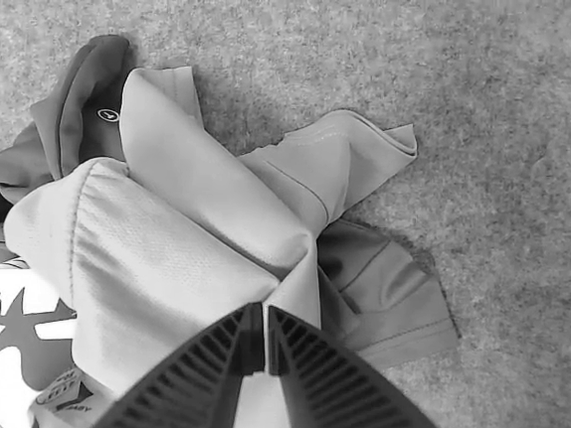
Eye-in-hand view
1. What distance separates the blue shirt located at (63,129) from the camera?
23.5cm.
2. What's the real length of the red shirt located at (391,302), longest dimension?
8.2cm.
